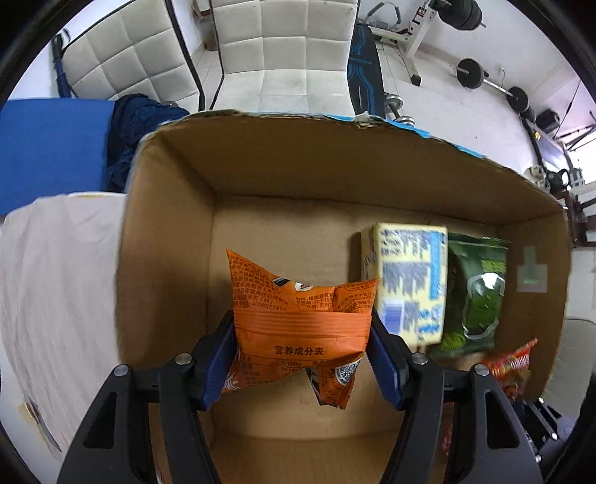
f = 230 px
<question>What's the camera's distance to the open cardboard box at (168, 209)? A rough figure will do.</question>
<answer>about 11 cm</answer>
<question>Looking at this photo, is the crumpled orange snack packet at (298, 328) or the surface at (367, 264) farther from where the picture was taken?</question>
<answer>the surface at (367, 264)</answer>
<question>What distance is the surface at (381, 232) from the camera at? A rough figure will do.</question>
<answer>about 14 cm</answer>
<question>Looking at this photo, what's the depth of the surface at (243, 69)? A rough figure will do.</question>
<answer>about 50 cm</answer>
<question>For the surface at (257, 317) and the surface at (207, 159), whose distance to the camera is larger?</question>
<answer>the surface at (207, 159)</answer>
